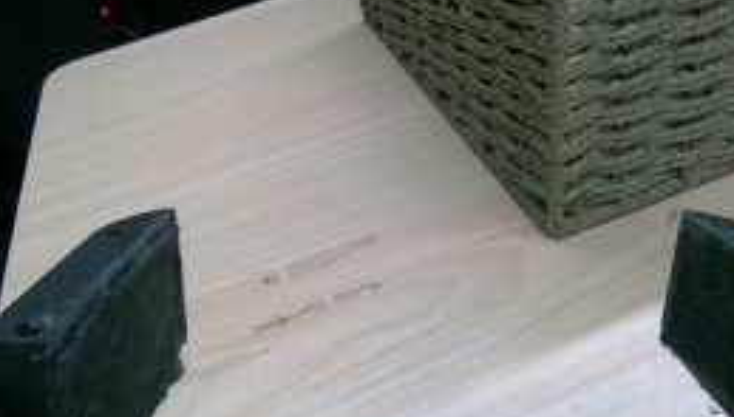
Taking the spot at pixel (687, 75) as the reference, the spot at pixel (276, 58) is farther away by 19.6 cm.
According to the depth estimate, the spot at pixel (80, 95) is 43.4 cm from the camera.
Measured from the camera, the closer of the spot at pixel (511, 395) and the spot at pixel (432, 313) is the spot at pixel (511, 395).
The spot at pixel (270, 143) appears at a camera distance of 33.9 cm.
